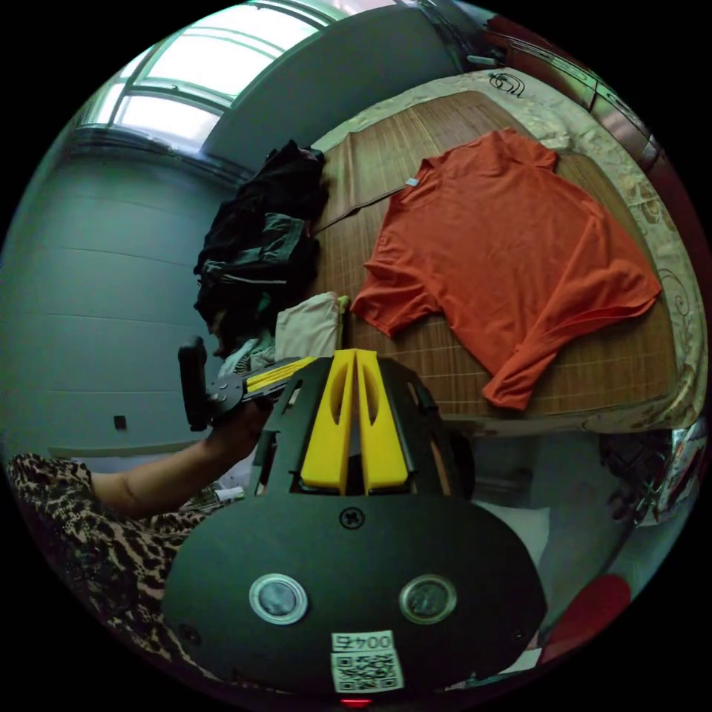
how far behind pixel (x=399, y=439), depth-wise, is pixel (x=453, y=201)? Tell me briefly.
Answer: Looks like 33.8 centimetres.
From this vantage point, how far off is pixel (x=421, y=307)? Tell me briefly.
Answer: 45.5 centimetres.
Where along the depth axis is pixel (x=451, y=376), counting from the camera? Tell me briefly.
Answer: It's 42.2 centimetres away.
